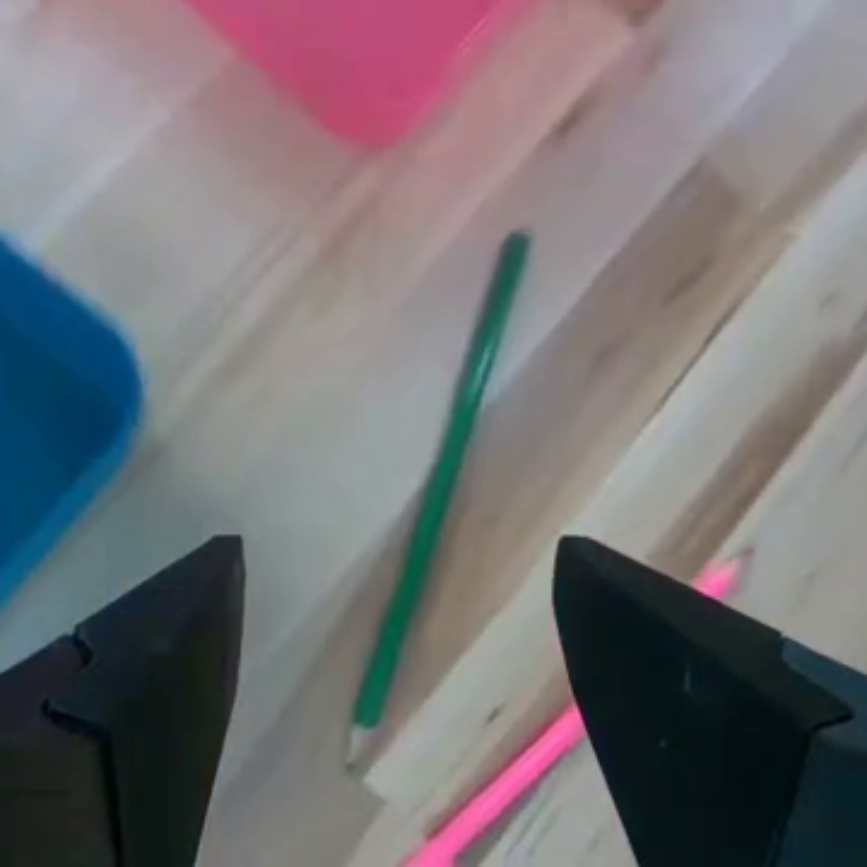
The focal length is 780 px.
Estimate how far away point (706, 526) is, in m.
0.254
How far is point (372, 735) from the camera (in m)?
0.234
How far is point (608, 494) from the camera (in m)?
0.251
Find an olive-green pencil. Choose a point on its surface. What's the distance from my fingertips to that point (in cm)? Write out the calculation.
Where the fingertips would meet: at (414, 577), depth ≈ 11.0 cm
Olive-green pencil: at (439, 494), depth ≈ 24.2 cm
Ahead = object depth − fingertip depth = 24.2 − 11.0 = 13.2 cm
Right of the fingertips ≈ 2.0 cm
Down from the fingertips ≈ -0.2 cm
Straight-line distance = √(ahead² + right² + down²) = √(13.2² + 2.0² + (-0.2)²) = 13.4 cm
